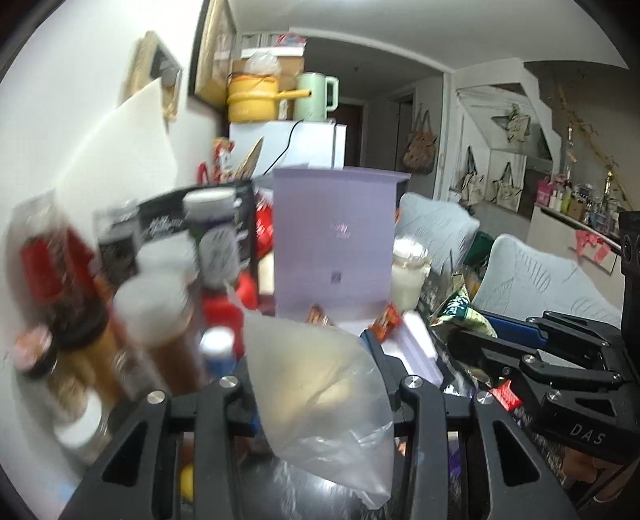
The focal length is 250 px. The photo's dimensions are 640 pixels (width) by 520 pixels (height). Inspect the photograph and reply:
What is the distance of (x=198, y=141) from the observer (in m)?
0.734

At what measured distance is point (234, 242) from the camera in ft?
0.867

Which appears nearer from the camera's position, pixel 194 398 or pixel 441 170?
pixel 194 398

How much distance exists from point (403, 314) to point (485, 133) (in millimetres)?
2326

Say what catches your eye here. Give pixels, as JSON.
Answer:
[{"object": "clear plastic bag", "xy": [323, 404]}]

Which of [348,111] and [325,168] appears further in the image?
[348,111]

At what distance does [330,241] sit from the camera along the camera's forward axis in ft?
1.414

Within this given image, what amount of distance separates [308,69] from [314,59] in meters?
0.377

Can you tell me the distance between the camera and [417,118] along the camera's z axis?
2.147 meters

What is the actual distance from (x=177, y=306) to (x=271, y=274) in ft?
1.125

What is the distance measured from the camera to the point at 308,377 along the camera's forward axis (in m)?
0.077

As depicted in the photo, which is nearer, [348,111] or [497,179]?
[497,179]

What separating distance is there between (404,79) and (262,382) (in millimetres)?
2963

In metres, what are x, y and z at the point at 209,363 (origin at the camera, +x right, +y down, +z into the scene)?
(-0.109, 0.101, 0.211)

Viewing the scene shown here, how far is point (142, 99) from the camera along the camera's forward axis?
283 mm

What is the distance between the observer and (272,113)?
3.004 ft

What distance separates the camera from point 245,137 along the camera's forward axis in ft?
3.045

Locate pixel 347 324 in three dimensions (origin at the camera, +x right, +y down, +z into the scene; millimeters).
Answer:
(54, 126, 474)
